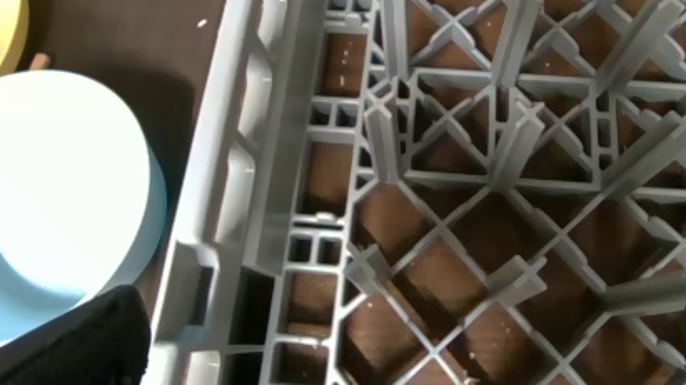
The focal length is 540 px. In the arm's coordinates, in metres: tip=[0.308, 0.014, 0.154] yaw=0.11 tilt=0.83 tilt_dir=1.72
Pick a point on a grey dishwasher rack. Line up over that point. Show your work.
Grey dishwasher rack: at (543, 85)
Where the gripper would land: (418, 351)
Gap right in the picture ≈ 0.064 m
Gap up in the picture ≈ 0.126 m
Picture right, in the arm's axes = (cos(yaw), sin(yaw)) = (cos(0.11), sin(0.11)) = (0.994, 0.110)
Picture up, in the arm's axes = (-sin(yaw), cos(yaw)) = (-0.110, 0.994)
Move = gap right × picture right + gap up × picture up = 0.064 × (0.994, 0.110) + 0.126 × (-0.110, 0.994) = (0.050, 0.132) m
Goal = tip + move = (0.308, 0.014) + (0.050, 0.132) = (0.358, 0.146) m
Distance to move = √(0.050² + 0.132²) = 0.141 m
Lined up to begin with (within 0.02 m)? 0.141 ≥ 0.02, so no
